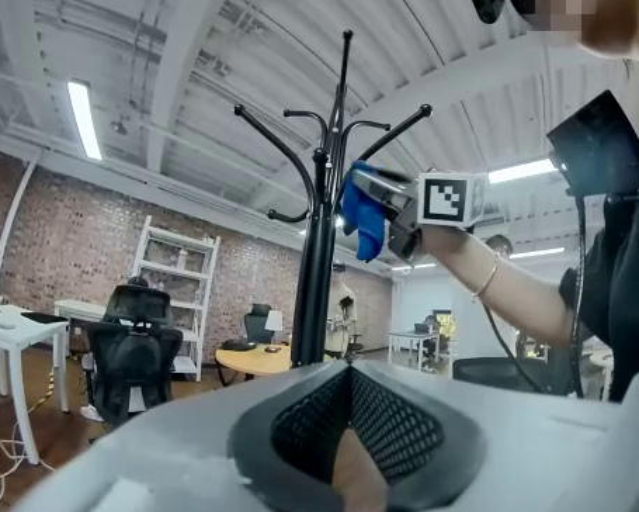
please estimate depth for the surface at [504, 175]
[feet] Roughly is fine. 4
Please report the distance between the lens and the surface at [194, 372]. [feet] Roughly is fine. 8
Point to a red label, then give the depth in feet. Not visible
